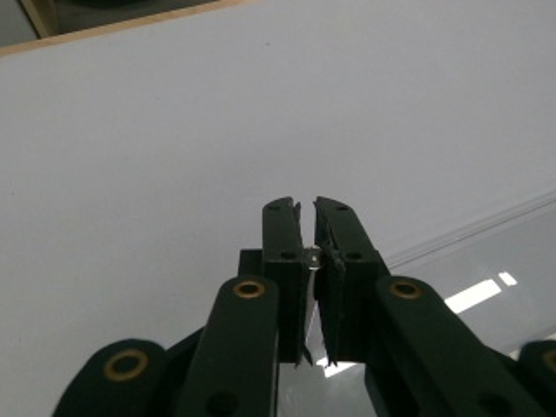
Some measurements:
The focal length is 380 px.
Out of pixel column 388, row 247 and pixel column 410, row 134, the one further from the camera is pixel column 410, row 134.
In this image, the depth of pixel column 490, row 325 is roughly 0.144 m.
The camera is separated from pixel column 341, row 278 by 0.078 m.
